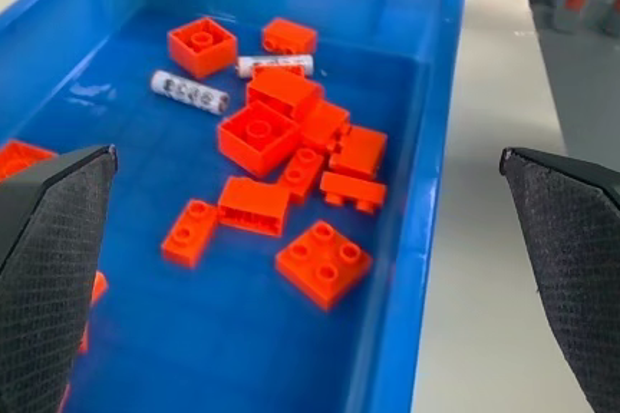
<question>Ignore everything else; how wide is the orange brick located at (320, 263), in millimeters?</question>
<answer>31 mm</answer>
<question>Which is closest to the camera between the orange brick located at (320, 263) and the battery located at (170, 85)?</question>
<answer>The orange brick</answer>
